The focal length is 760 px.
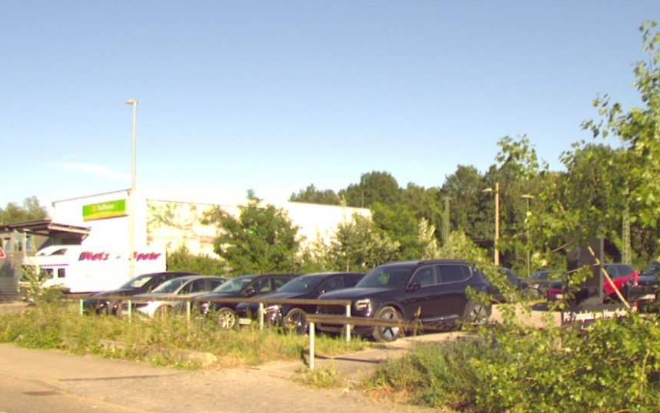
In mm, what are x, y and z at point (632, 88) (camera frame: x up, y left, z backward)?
(1119, -2961, -7367)

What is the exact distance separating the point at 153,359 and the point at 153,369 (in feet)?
0.66

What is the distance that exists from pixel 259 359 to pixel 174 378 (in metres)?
1.58

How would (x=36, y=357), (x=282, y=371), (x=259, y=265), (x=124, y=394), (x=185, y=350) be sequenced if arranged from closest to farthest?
1. (x=124, y=394)
2. (x=282, y=371)
3. (x=185, y=350)
4. (x=36, y=357)
5. (x=259, y=265)

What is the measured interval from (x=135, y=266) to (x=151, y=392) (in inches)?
1500

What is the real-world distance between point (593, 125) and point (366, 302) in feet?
28.8

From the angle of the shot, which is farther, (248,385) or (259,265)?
(259,265)

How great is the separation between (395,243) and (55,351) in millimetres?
27300

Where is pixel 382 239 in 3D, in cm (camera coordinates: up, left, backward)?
(-181, -302, -4274)

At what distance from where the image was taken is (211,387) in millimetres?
11627

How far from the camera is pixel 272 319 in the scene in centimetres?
1768

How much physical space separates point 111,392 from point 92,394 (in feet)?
0.91

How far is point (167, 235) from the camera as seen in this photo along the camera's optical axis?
5951 cm

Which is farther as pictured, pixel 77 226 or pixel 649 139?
pixel 77 226

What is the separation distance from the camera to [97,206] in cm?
6225

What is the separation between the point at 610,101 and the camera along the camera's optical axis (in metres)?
7.81

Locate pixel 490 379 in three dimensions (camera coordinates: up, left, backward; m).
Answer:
(-1.94, -1.86, -8.59)

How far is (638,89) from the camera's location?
291 inches

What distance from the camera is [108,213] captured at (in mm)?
60512

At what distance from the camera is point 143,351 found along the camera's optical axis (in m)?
14.6

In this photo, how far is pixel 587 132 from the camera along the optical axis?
24.0 ft

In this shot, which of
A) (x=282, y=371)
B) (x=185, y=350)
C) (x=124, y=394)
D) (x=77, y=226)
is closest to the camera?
(x=124, y=394)

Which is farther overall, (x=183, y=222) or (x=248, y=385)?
(x=183, y=222)
